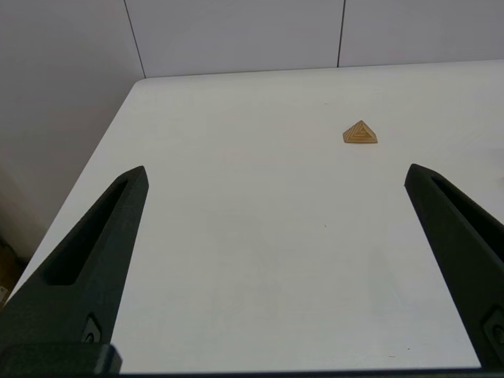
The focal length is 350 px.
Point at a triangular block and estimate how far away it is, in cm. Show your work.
Pixel: (359, 134)
Edge pixels: (344, 131), (373, 131)
Apparent size = 373 − 344 = 29 px
Real size ≈ 4.0 cm
Distance from the camera = focal length × real size / apparent size = 350 × 4.0 / 29 = 48.3 cm
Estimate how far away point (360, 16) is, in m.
0.64
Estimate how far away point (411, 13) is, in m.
0.63
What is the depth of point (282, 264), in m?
0.35
